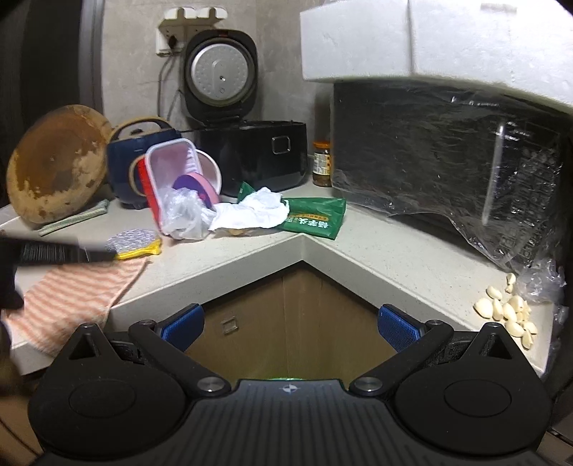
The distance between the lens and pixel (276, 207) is 48 cm.
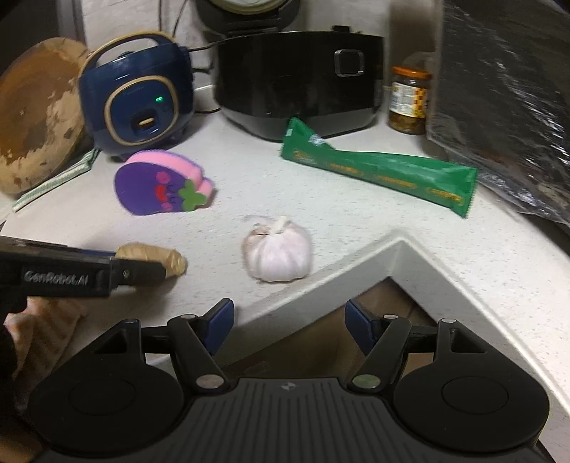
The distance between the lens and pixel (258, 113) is 34 cm.
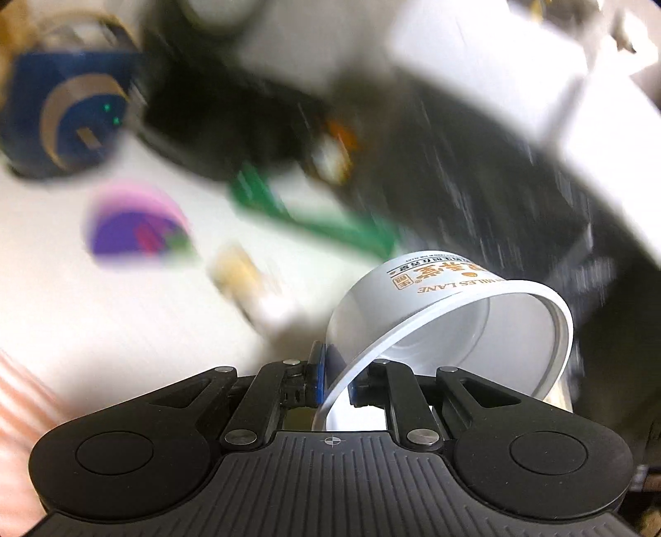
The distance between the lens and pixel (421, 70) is 35 cm.
